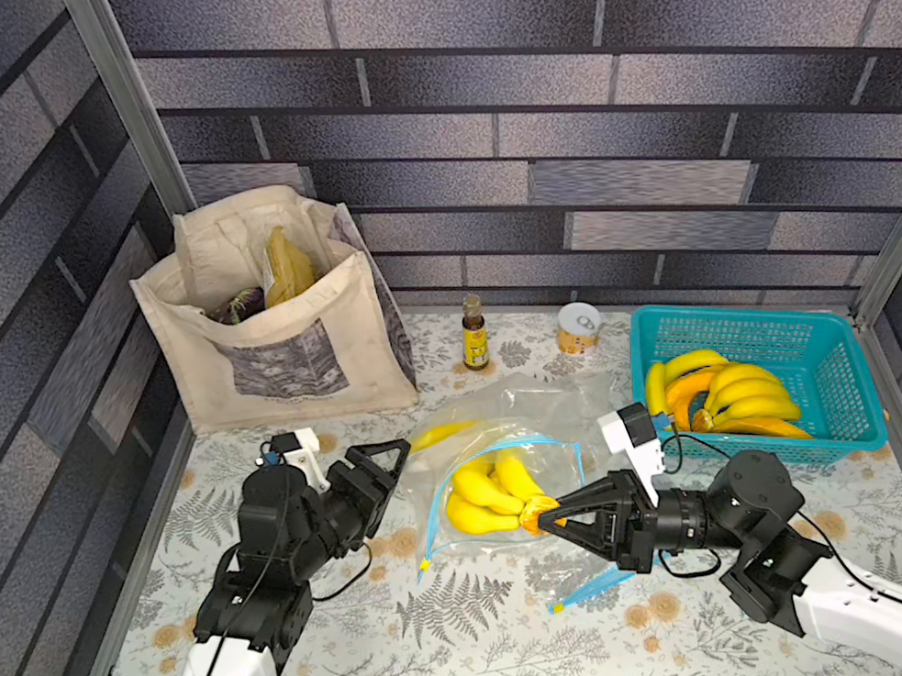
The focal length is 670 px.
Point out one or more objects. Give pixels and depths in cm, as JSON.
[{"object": "small yellow tin can", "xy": [577, 322], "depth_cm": 113.7}, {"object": "yellow item in tote", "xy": [294, 269], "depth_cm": 96.9}, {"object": "small brown sauce bottle", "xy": [475, 326], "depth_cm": 107.5}, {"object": "beige canvas tote bag", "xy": [269, 307], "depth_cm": 85.1}]
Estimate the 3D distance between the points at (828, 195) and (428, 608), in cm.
89.6
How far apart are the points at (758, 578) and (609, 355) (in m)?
0.605
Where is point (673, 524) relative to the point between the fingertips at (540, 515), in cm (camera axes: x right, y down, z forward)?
12.4, 0.4, -1.8
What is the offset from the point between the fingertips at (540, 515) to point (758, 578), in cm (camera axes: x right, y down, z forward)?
19.7, 4.8, -3.9
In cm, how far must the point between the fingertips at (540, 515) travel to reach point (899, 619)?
30.7
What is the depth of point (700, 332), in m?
1.230
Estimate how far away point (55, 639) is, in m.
0.807
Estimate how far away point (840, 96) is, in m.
0.962
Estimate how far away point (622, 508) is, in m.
0.617
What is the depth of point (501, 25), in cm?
88.7
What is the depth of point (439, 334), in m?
1.199
